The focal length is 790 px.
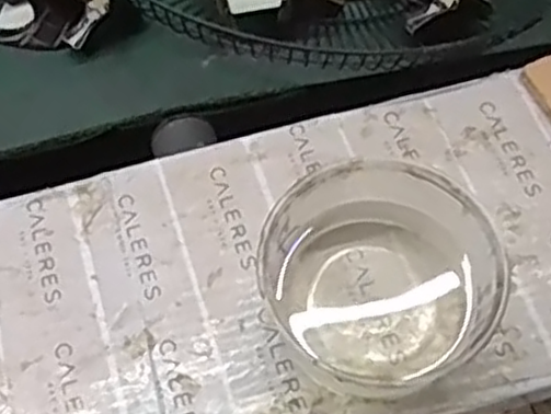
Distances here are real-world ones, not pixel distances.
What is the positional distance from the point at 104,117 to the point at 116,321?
15.4cm

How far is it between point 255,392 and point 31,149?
0.222m

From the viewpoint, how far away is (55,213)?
0.469m

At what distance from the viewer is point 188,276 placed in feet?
1.466

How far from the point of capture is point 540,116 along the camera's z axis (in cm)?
49.4

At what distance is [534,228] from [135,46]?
28.8cm

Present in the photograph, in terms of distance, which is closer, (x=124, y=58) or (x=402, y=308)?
(x=402, y=308)

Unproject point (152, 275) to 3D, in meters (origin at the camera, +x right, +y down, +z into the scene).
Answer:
(-0.070, 0.039, 0.448)

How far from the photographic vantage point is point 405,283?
433 millimetres

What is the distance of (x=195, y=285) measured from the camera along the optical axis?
444 mm

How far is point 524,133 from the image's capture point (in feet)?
1.605

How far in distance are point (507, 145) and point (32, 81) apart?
31.2 cm

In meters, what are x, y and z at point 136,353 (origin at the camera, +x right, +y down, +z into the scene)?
(-0.076, 0.079, 0.425)

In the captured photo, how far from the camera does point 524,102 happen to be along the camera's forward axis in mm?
501

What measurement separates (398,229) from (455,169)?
61mm

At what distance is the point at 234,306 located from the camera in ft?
1.432

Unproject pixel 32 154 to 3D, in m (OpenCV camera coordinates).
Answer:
(-0.156, -0.033, 0.507)

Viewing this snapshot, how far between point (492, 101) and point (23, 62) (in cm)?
31.2

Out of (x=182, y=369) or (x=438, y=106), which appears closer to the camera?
(x=182, y=369)

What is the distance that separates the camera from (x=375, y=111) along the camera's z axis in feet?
1.638
